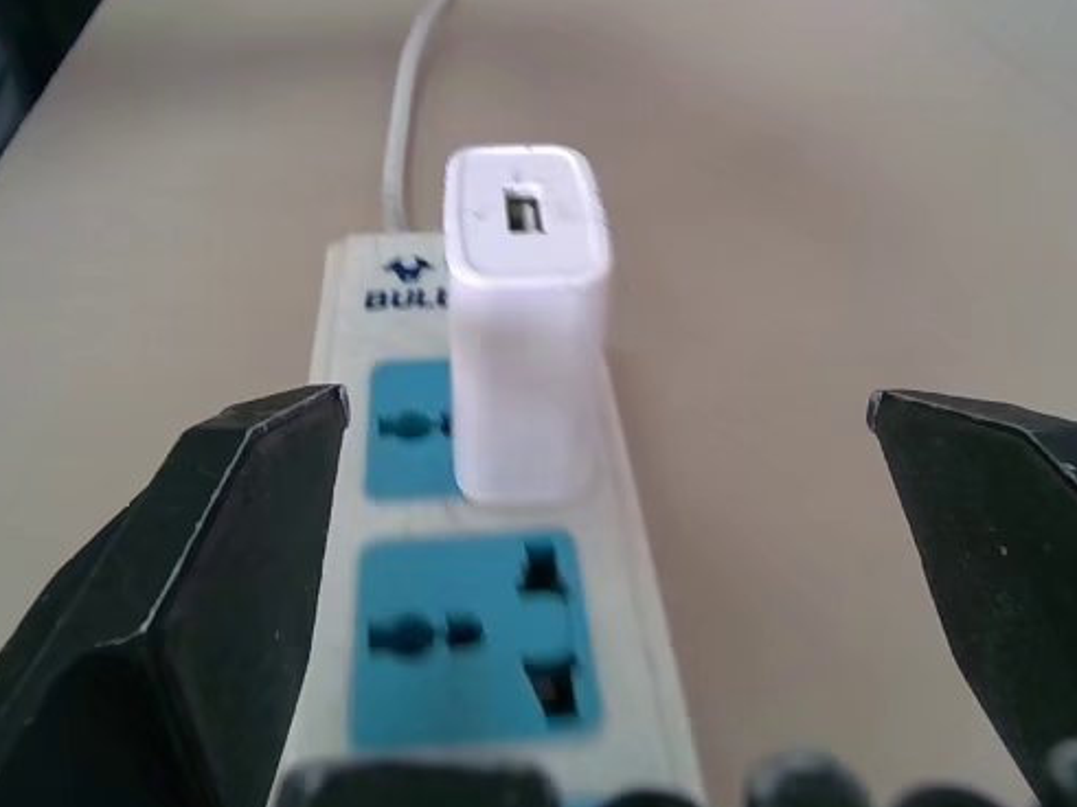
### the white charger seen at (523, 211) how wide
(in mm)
26 millimetres

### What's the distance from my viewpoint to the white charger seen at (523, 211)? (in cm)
15.2 centimetres

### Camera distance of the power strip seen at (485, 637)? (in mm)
145 millimetres

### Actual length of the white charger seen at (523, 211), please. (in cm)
6.7 centimetres

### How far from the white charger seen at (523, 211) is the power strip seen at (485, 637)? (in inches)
2.9 inches

